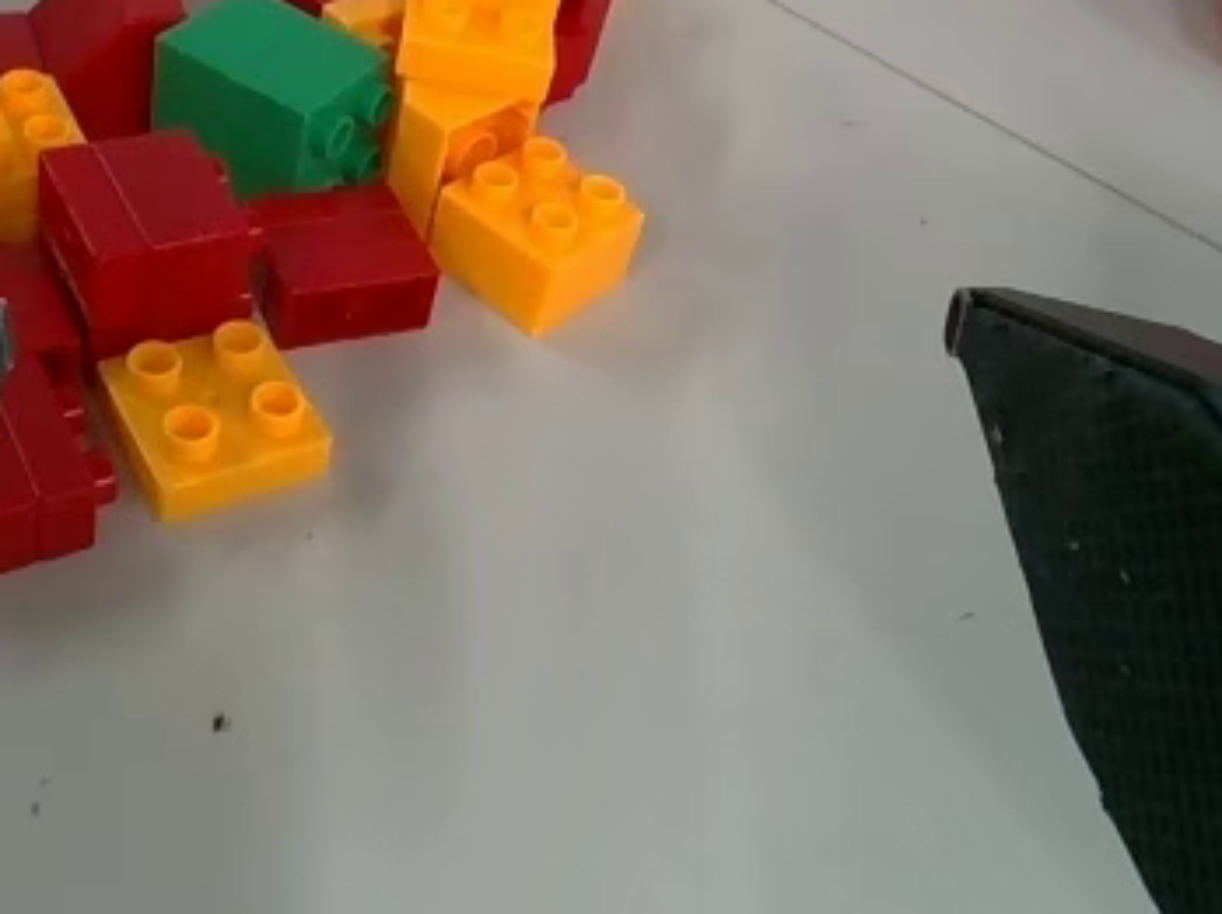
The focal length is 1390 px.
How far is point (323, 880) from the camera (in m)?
0.193
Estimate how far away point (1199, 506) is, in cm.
7.3
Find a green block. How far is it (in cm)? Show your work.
Location: (271, 85)
Endpoints: (157, 52), (380, 153)
Size in the image = √((380 − 157)² + (153 − 52)²) = 245 px
Real size ≈ 5.0 cm
Distance from the camera = focal length × real size / size in the image = 1390 × 5.0 / 245 = 28.4 cm
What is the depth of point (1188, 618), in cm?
7.4
